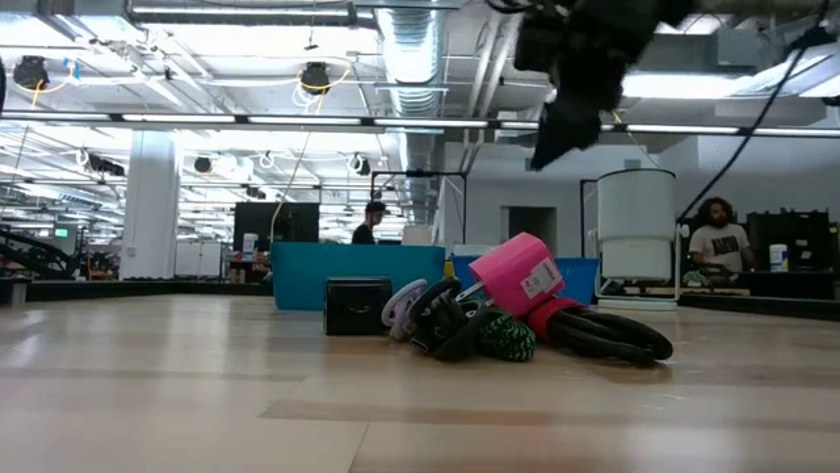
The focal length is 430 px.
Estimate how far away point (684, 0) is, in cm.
39.7
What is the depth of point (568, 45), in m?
0.378
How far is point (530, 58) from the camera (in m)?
0.418
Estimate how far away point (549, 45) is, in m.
0.395
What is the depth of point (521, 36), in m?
0.393
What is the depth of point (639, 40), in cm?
30.3
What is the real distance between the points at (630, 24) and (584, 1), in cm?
3.7
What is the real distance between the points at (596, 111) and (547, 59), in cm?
8.8
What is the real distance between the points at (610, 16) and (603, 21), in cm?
0.7
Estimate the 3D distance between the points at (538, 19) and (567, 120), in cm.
9.6
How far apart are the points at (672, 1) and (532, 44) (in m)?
0.136
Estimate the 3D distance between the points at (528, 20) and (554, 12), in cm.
2.4
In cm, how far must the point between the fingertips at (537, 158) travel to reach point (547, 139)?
2.4
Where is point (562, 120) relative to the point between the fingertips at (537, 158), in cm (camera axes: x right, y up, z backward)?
1.5, 2.8, 2.4
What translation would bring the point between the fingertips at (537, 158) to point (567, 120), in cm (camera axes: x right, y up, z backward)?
1.9, 2.8, 2.5
